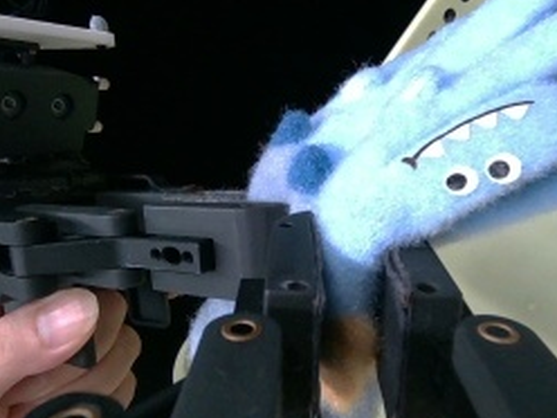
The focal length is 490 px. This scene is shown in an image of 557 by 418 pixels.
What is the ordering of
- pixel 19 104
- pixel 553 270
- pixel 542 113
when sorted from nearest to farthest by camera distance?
1. pixel 542 113
2. pixel 19 104
3. pixel 553 270

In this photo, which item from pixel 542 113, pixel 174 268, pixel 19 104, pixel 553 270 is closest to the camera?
pixel 542 113

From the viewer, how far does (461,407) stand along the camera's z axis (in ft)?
0.216

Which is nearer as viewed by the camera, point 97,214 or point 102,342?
point 97,214

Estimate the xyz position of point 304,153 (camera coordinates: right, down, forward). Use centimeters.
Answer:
(0.6, -1.3, 11.6)

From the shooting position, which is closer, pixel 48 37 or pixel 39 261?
pixel 39 261

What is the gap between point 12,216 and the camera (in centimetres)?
13.4

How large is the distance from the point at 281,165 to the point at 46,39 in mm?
109

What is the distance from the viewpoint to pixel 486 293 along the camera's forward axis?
24.9 centimetres

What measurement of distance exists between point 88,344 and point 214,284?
6.3 cm

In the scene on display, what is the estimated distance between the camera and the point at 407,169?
0.272ft

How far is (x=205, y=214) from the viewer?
0.394 ft

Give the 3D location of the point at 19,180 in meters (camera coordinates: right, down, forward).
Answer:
(-0.086, -0.009, 0.164)

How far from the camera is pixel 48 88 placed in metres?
0.172

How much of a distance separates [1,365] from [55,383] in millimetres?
33

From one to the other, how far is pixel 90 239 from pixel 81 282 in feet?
0.043

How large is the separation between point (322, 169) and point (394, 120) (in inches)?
0.82

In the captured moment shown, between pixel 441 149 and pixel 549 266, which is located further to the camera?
pixel 549 266

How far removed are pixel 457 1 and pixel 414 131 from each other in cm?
21.6

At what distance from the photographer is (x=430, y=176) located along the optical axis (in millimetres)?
81

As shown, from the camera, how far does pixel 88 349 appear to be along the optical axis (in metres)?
0.159

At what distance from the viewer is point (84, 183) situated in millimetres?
180

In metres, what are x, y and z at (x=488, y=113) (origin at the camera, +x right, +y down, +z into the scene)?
(0.035, -0.016, 0.081)
